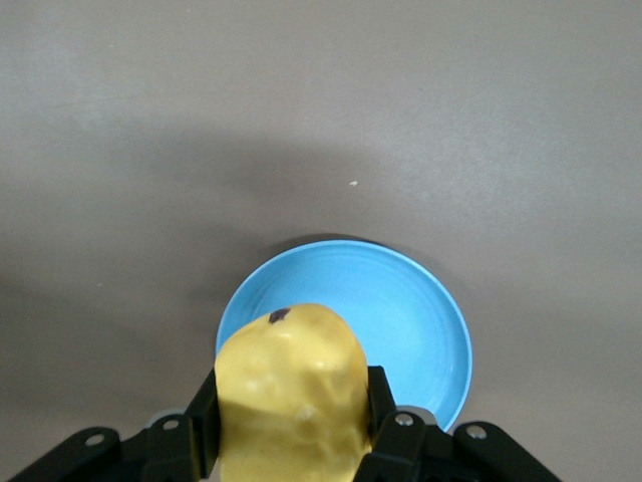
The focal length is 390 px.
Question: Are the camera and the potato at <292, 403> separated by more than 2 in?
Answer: Yes

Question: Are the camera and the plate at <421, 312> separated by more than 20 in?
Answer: No

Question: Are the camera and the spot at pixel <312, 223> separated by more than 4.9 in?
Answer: Yes

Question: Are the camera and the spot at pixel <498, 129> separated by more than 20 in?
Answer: No

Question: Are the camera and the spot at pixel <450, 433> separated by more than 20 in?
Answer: No

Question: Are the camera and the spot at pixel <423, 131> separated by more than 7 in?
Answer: Yes

